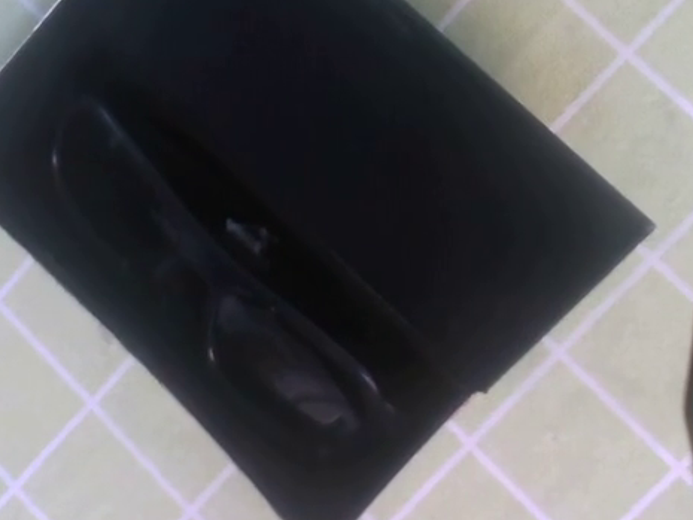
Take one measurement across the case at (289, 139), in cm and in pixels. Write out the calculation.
True span ≈ 12.8 cm
Endpoints: (113, 333), (409, 8)
Span in pixels = √((409 - 113)² + (333 - 8)²) = 440 px
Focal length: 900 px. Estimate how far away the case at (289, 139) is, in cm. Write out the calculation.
Distance = focal length · true span / span in pixels = 900 · 12.8 / 440 = 26.2 cm
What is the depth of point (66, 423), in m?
0.30
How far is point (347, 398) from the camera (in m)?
0.25
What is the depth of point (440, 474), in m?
0.30
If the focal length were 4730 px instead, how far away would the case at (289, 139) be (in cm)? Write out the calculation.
Distance = focal length · true span / span in pixels = 4730 · 12.8 / 440 = 137.6 cm
